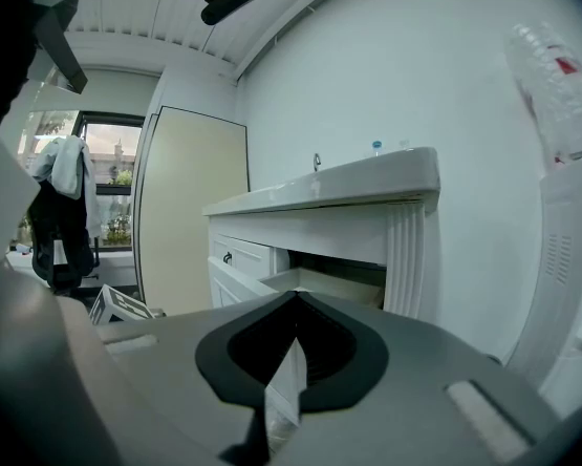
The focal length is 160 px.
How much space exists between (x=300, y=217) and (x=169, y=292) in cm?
125.8

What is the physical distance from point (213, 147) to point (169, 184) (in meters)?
0.544

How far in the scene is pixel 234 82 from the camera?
163.9 cm

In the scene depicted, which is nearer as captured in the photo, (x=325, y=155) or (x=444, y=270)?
(x=444, y=270)

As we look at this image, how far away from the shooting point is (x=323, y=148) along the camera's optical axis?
0.785 m

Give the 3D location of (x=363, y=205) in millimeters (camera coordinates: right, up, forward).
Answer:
(115, 43, 234)

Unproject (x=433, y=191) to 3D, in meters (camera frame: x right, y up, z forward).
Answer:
(0.150, 0.041, 0.127)

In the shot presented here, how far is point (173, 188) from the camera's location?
110.6cm

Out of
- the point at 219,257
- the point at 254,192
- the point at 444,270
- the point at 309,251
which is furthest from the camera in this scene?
the point at 219,257

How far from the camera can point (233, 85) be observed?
64.26 inches

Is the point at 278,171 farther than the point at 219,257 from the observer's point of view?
Yes

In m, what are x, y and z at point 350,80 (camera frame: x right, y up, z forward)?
(0.307, 0.805, 0.585)

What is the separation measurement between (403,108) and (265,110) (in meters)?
1.184

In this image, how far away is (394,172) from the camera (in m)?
0.149

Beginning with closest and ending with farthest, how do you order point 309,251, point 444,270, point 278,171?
point 309,251
point 444,270
point 278,171

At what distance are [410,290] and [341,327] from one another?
0.633 ft

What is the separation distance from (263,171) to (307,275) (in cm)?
108.4

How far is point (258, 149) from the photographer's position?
1314 millimetres

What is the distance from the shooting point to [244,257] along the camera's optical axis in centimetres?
55.5

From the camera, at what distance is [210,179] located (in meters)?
1.293

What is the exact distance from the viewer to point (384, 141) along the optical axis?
541 millimetres

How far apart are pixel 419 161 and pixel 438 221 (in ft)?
1.706

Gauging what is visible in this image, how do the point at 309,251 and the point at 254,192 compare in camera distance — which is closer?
the point at 309,251
